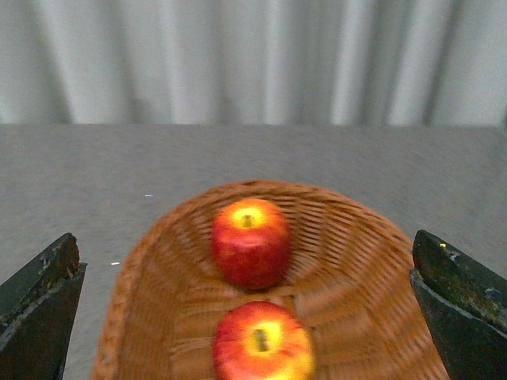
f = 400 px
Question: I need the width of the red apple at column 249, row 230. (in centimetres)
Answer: 6.3

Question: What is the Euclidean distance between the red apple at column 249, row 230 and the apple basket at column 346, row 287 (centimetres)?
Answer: 10.6

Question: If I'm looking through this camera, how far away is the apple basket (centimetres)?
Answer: 34.7

